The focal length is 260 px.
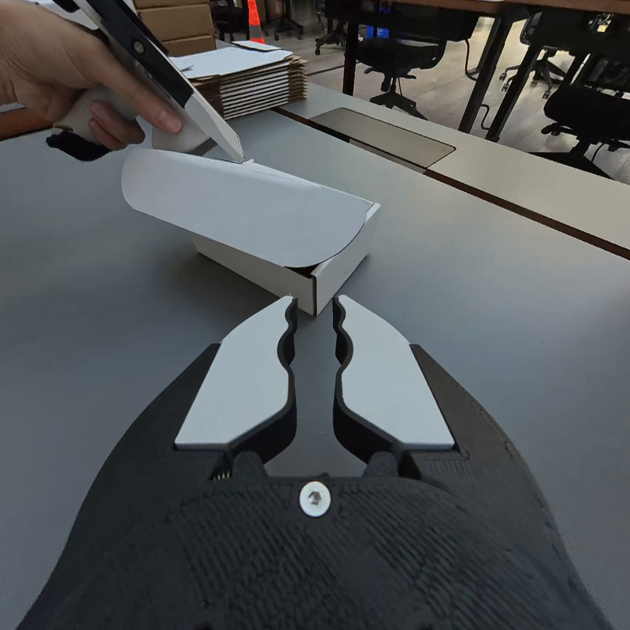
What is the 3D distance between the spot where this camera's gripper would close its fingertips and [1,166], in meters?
0.551

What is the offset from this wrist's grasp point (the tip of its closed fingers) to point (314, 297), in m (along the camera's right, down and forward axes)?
(-0.001, -0.007, 0.069)

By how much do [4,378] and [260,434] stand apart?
0.840 feet

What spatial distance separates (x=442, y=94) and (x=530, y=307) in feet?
11.686

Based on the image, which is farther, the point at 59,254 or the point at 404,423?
the point at 59,254

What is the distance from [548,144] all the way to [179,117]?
9.689ft

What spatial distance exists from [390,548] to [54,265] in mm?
365

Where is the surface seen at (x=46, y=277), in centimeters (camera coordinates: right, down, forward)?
(-26.3, -3.6, 25.8)

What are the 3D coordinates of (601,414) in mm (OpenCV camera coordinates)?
(201, 69, 185)

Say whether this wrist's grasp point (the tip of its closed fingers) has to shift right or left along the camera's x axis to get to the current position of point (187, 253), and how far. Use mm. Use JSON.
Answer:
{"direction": "left", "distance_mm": 136}

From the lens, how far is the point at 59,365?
205 millimetres

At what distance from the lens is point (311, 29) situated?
177.28 inches

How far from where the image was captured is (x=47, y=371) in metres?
0.202

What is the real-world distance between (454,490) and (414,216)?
12.64 inches

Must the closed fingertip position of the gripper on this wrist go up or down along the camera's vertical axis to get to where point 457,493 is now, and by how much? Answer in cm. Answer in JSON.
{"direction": "down", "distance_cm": 4.4}

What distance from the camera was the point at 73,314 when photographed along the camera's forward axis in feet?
0.764

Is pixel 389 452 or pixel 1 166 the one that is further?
pixel 1 166

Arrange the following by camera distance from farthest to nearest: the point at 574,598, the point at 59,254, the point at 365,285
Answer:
the point at 59,254 → the point at 365,285 → the point at 574,598

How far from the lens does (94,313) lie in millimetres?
234

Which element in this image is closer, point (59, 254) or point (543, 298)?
point (543, 298)

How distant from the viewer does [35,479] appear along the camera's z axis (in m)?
0.161

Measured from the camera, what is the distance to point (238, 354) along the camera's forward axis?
0.295ft

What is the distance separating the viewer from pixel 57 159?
39.4 centimetres

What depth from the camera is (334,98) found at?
1.835ft

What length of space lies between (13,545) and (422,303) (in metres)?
0.312

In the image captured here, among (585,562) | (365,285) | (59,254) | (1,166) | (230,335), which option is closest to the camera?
(230,335)

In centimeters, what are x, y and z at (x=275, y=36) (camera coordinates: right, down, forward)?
(-62.3, -439.1, 416.4)
